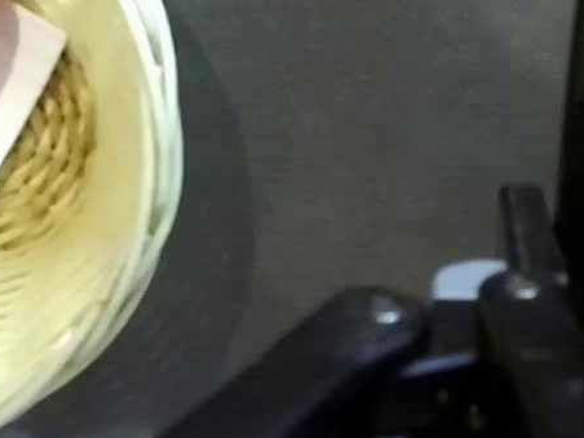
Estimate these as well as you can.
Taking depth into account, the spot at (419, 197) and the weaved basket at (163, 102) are 3 in apart.
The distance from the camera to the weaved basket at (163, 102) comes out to 8 in.
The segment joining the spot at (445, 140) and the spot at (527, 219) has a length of 4 in.
